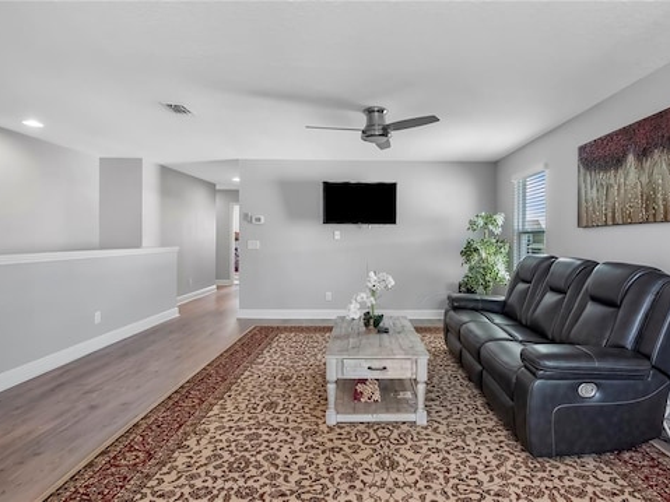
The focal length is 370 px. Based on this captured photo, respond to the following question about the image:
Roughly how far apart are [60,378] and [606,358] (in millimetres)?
4214

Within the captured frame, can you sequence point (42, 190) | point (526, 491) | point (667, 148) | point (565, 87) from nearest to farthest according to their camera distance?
1. point (526, 491)
2. point (667, 148)
3. point (565, 87)
4. point (42, 190)

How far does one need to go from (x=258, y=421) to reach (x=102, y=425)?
3.34ft

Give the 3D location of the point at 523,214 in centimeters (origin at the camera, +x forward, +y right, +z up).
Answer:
(477, 253, 49)

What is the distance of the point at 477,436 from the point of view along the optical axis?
7.36 ft

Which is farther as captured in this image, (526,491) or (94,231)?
(94,231)

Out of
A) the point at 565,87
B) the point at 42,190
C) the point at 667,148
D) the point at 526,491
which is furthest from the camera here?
the point at 42,190

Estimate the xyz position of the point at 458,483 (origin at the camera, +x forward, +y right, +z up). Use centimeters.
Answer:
(184, 63, -117)

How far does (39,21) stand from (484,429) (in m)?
3.50

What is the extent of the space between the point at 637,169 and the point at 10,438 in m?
4.58

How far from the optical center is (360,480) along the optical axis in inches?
75.2

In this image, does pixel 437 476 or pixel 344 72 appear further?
pixel 344 72

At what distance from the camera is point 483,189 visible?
219 inches

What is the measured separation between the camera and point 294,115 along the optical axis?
11.9 ft

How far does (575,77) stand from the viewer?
258 cm

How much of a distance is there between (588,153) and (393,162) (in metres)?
2.85

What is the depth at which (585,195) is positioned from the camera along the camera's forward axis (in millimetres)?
3215

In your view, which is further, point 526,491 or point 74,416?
point 74,416

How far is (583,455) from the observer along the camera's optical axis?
1973 mm

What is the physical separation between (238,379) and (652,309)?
120 inches

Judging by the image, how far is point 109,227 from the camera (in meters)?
5.77

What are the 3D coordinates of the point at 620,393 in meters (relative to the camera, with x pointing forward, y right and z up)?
(1.86, 1.53, -0.76)

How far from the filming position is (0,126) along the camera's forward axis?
4217mm
